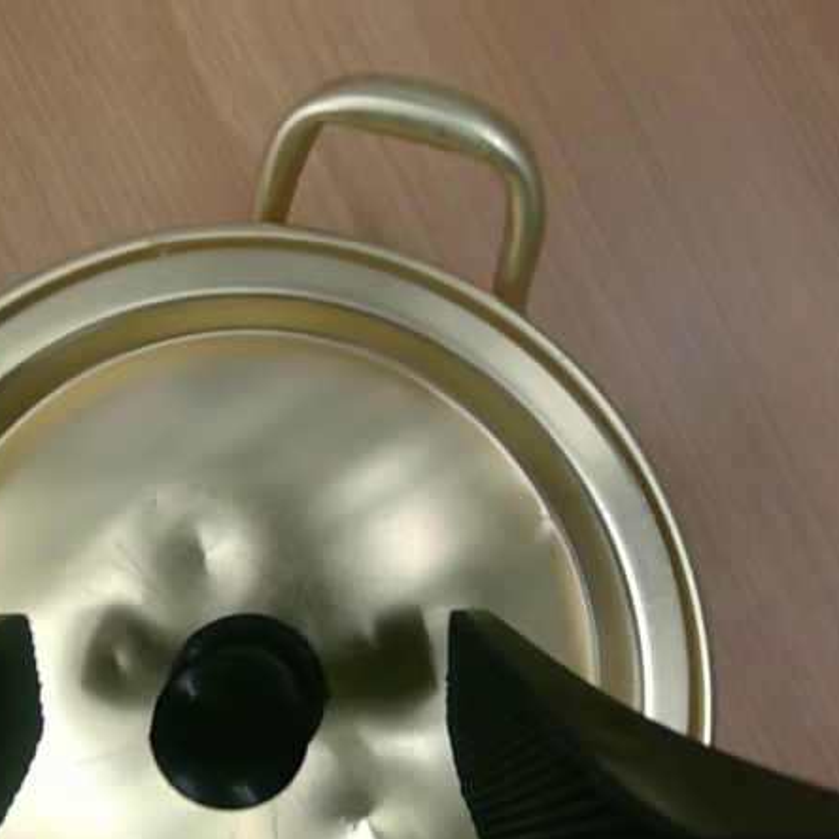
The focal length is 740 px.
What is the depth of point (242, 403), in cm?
15.1
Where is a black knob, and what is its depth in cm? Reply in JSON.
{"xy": [239, 713], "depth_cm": 10.6}
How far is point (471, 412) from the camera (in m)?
0.152
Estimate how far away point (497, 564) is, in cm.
14.8
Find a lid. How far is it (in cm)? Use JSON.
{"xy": [273, 420], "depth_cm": 15.1}
